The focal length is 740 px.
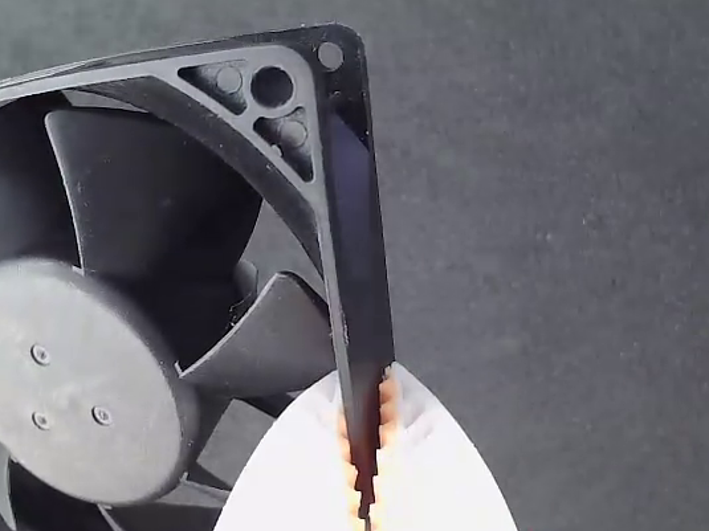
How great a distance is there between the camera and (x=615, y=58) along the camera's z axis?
241 millimetres

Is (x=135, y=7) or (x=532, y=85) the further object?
(x=135, y=7)

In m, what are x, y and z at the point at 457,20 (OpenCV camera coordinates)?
(0.037, -0.089, 0.251)

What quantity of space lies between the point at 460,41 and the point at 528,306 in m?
0.100

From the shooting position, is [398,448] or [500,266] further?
[500,266]

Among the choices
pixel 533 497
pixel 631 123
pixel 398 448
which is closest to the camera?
pixel 398 448

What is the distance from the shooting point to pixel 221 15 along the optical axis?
0.268 m

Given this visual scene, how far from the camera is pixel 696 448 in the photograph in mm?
252

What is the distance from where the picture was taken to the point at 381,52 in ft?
0.847

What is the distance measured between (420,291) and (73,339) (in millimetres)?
156

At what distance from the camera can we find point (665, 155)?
0.795 feet

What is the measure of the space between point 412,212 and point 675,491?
15.5cm

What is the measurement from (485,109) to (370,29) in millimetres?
52

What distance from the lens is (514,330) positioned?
10.33 inches

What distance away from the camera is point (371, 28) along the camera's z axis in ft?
0.845

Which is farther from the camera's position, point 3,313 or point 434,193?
point 434,193

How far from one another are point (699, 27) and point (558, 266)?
0.109 metres

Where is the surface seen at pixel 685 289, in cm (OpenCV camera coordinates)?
(12.3, 0.9, 24.7)

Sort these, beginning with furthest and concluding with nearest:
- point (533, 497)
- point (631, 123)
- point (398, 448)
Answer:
1. point (533, 497)
2. point (631, 123)
3. point (398, 448)

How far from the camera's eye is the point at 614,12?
23.9 centimetres

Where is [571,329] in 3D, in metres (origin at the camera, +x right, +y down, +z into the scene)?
(0.080, 0.023, 0.258)

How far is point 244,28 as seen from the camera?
0.877ft
